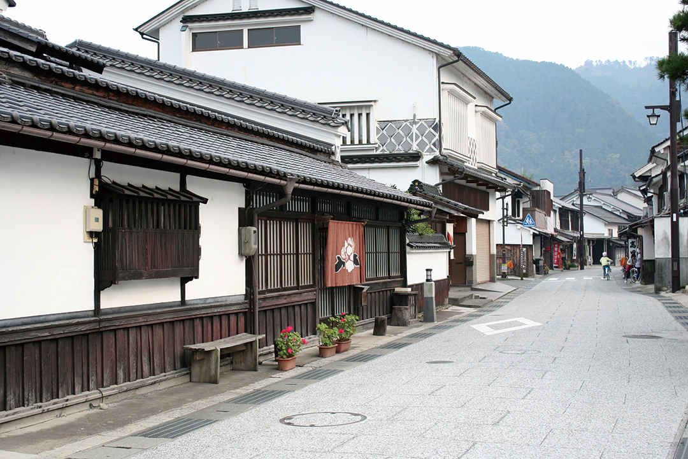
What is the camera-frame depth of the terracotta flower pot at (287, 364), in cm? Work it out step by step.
Edges: (275, 359), (296, 359)
Actual size across the view ~ 36.7 cm
Apparent size = 296 - 275 = 21 px
Focal length ~ 610 px
Distance = focal length * actual size / apparent size = 610 * 36.7 / 21 = 1066.0 cm
